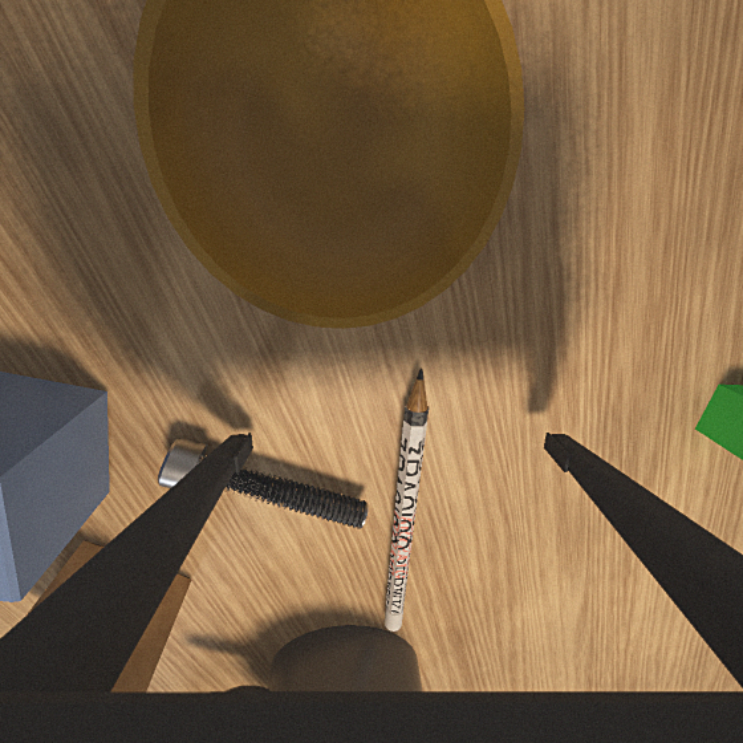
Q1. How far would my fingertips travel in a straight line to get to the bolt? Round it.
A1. Approximately 2 in.

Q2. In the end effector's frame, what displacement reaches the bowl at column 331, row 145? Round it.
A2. I'd say 1 in to the left, 4 in up and 0 in back.

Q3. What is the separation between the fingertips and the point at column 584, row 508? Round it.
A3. The point at column 584, row 508 is 4 in away.

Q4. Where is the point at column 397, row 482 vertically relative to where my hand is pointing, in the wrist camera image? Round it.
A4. Move 1 in down.

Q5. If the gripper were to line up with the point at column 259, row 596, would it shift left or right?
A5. Hmm, left.

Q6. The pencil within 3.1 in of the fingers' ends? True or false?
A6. true

